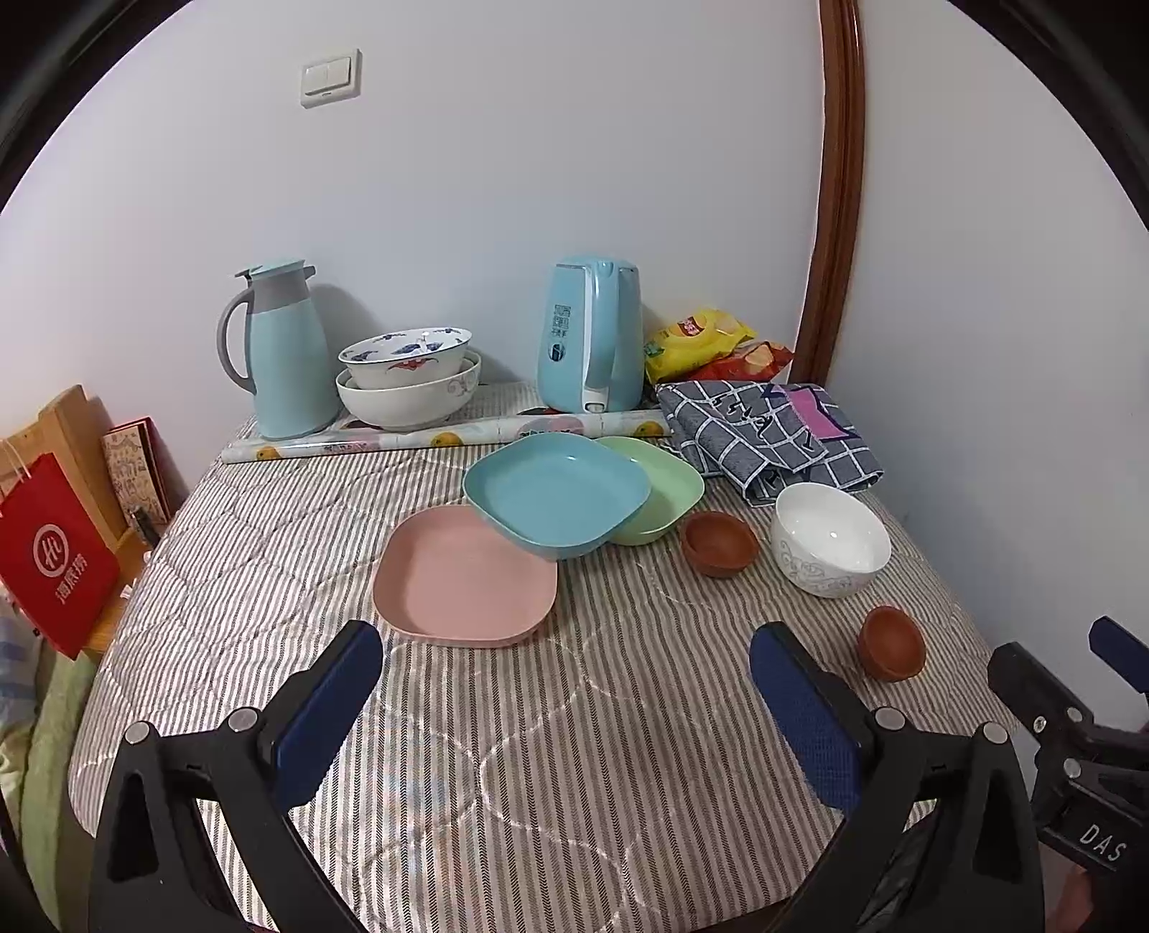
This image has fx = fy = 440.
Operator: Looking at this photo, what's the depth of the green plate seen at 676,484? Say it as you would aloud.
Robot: Four hundred sixty millimetres
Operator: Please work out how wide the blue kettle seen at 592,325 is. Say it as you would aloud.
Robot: One hundred thirty-one millimetres
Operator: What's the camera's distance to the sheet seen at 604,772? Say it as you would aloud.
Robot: Two hundred thirty-eight millimetres
